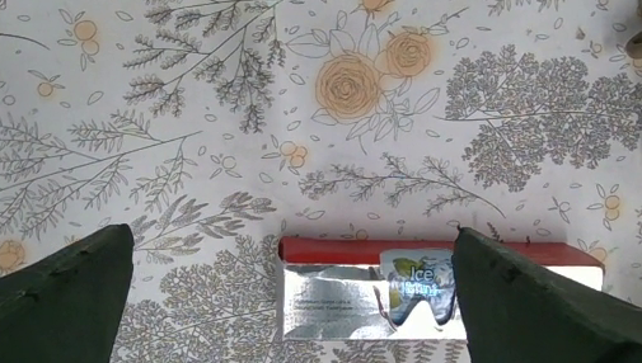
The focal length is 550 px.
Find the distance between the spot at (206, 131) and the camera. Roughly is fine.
33 cm

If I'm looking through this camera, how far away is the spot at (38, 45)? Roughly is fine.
31 cm

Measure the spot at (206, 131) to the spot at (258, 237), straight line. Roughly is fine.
7 cm

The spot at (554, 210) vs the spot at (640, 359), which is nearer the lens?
the spot at (640, 359)

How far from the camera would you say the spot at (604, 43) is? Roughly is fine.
34 cm

